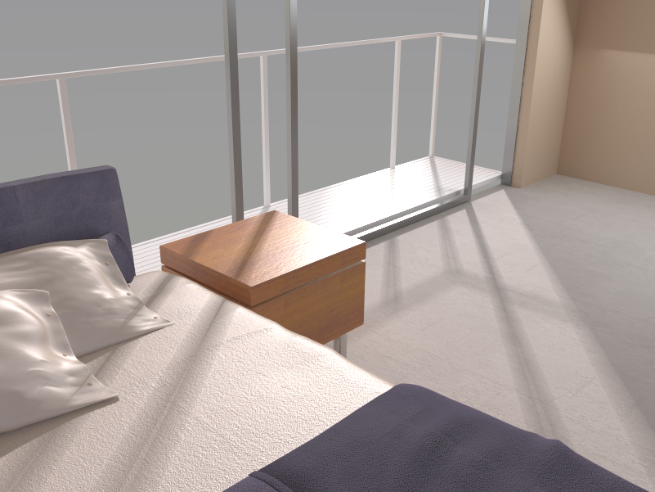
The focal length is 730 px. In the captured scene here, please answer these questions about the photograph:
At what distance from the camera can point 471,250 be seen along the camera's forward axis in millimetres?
4417

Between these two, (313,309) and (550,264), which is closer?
(313,309)

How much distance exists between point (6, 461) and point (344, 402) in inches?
32.4

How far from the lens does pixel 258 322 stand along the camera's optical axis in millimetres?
2319

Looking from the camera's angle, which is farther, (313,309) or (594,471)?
(313,309)

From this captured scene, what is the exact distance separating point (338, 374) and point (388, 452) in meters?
0.40

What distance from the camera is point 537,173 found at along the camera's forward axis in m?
5.73

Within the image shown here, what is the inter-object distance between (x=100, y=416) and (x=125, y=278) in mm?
761

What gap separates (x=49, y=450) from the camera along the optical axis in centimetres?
172

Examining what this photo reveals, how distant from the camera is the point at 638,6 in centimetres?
520

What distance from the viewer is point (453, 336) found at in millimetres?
3408

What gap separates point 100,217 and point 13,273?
49cm

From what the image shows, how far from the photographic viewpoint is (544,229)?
4765 millimetres

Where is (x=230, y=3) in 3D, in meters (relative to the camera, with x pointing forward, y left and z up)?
(3.31, 0.44, 1.09)

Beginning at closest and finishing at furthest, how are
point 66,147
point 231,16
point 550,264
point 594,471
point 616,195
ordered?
point 594,471, point 231,16, point 66,147, point 550,264, point 616,195

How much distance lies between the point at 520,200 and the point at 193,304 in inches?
137

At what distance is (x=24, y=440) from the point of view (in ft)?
5.75

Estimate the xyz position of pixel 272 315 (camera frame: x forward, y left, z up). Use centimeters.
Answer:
(270, 20, -26)

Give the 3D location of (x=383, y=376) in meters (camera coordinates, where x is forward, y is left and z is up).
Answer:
(3.08, -0.24, -0.56)

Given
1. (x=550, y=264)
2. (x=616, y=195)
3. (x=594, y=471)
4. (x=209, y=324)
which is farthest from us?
(x=616, y=195)

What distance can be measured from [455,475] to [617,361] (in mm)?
1918

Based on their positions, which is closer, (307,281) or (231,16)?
(307,281)

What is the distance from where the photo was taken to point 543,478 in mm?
1579
